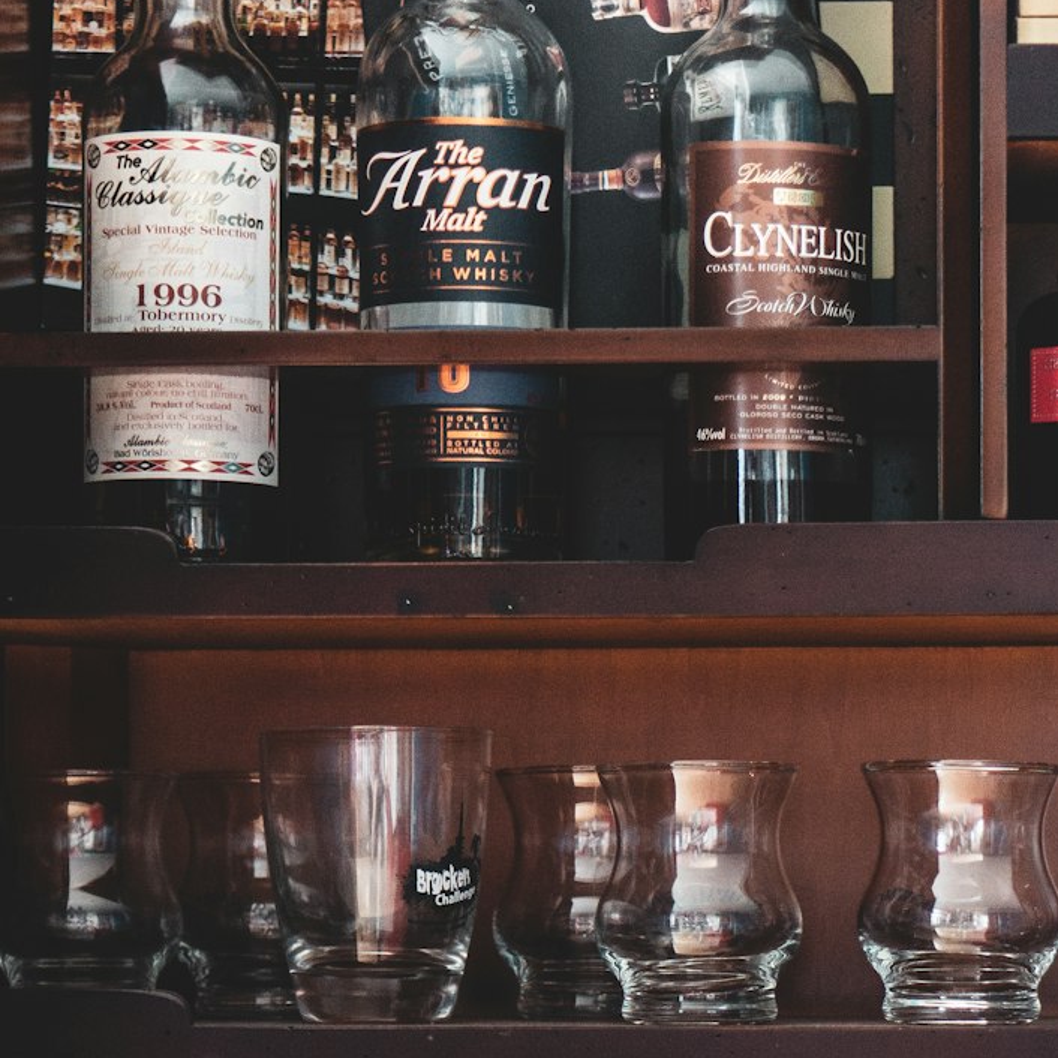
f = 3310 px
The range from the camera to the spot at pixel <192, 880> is 119.1 cm.
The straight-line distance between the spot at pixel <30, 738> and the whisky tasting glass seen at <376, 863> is 18.1 cm.
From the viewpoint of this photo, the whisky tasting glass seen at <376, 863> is 113.2 cm away.
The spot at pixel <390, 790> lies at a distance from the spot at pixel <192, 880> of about 10.3 cm.
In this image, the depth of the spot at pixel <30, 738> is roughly 123.7 cm.
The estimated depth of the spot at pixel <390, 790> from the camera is 113.4 cm.
